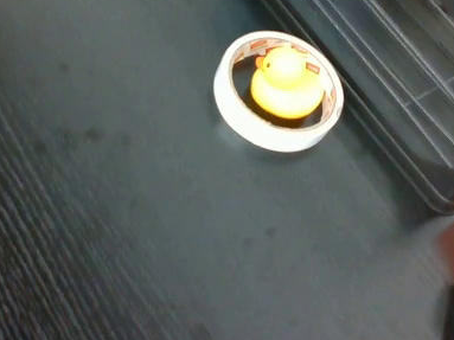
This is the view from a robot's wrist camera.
gripper opening for the tape roll @ 277,139 = 9.0 cm
